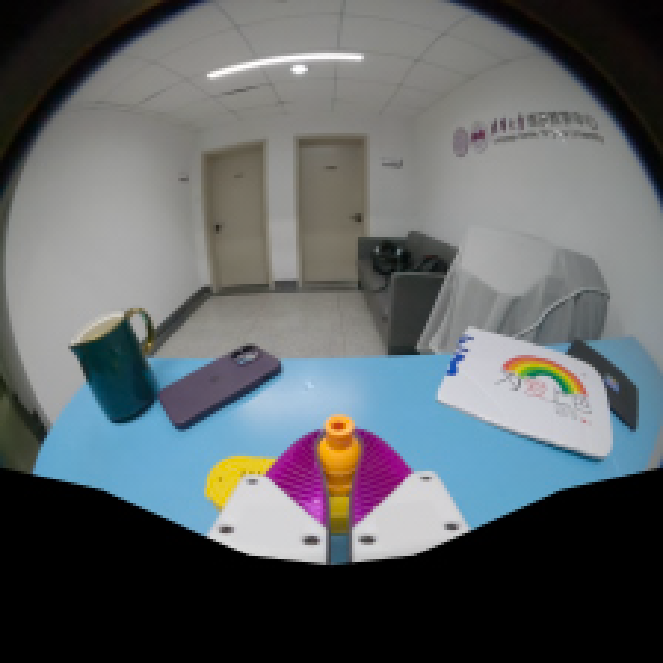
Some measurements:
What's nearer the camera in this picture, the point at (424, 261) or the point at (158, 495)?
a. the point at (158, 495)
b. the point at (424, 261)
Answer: a
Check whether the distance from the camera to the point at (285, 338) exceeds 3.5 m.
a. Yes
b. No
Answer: b
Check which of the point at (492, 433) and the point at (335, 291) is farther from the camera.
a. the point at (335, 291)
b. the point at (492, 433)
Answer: a
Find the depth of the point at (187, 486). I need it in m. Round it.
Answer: 0.2 m
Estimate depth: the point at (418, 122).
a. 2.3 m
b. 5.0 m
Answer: a
